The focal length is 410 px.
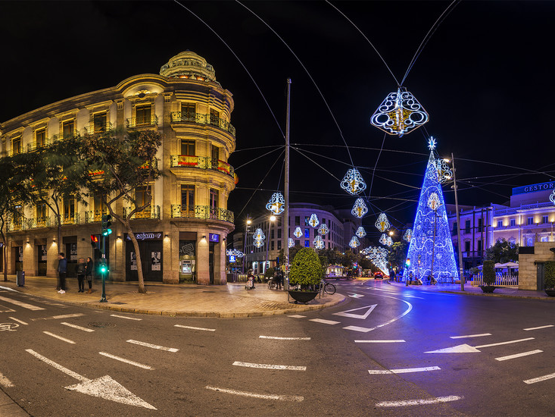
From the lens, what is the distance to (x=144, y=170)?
23034 millimetres

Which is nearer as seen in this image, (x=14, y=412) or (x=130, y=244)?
(x=14, y=412)

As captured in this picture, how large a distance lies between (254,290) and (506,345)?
18.8 meters

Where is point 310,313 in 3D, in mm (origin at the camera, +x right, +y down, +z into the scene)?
(1316, 4103, 15940)

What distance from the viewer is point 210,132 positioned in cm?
3287

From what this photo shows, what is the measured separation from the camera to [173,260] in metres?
31.9

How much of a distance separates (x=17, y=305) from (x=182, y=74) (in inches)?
894

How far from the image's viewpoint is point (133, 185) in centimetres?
2282

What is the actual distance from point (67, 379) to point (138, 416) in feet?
7.51

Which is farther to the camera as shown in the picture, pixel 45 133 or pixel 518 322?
pixel 45 133

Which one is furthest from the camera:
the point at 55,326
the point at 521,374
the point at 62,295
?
the point at 62,295

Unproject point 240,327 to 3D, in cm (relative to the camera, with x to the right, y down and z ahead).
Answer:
(-105, 352, 1238)

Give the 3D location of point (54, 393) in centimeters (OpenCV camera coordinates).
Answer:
(-312, 263, 628)

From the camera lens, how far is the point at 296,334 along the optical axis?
11023mm

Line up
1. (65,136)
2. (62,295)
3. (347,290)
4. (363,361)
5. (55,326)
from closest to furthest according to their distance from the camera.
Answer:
(363,361)
(55,326)
(62,295)
(347,290)
(65,136)

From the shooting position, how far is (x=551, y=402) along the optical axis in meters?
5.28

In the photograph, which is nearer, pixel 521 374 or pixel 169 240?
pixel 521 374

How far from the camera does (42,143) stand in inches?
1553

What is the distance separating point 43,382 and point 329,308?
41.3 ft

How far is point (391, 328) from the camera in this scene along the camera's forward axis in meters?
11.9

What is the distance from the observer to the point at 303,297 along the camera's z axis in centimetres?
1817

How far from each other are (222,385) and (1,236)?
49.8 metres

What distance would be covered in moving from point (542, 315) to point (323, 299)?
10.1m
